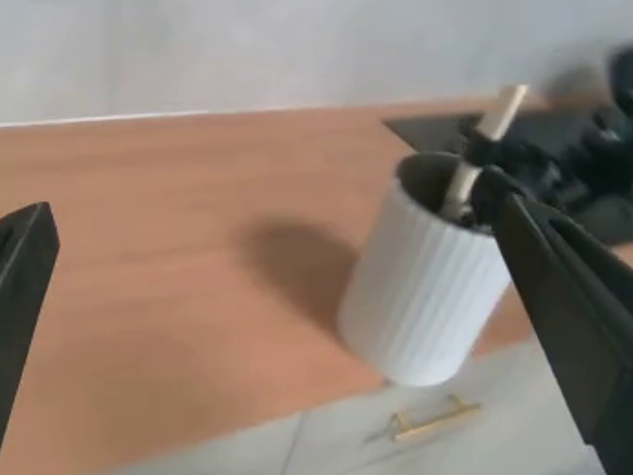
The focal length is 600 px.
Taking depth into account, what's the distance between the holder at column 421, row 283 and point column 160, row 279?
284mm
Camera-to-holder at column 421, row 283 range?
578mm
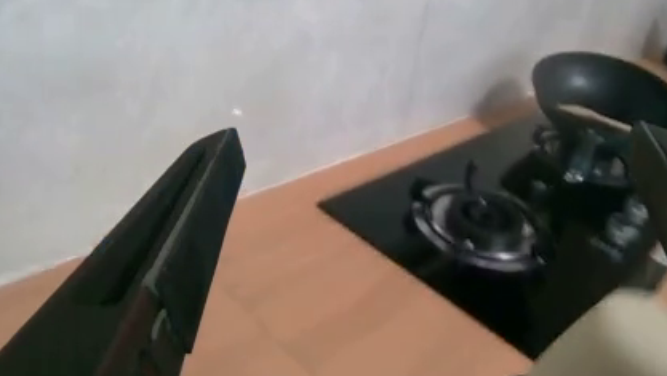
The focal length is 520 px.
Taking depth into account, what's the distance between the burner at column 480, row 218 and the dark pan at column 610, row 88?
507mm
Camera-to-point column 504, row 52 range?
1097mm
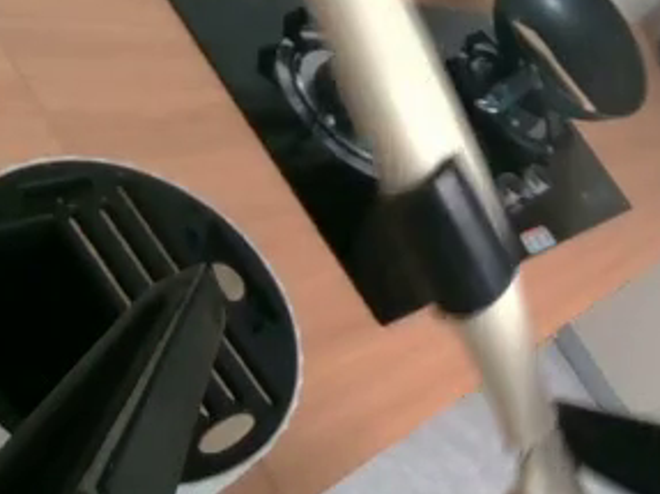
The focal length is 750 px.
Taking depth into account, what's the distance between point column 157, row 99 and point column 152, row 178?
365mm
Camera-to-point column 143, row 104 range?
667mm
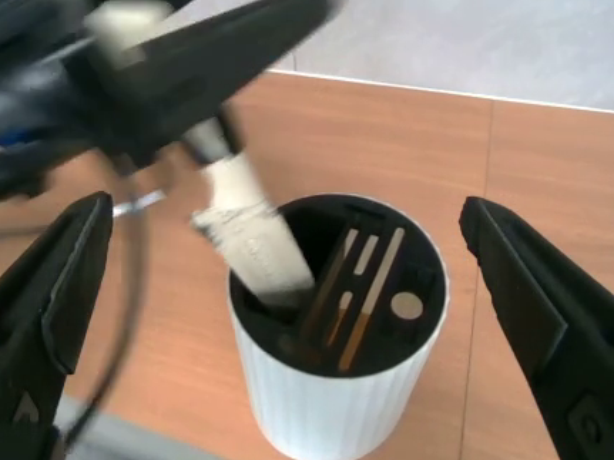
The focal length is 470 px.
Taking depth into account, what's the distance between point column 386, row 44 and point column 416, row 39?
43mm
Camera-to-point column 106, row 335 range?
499mm
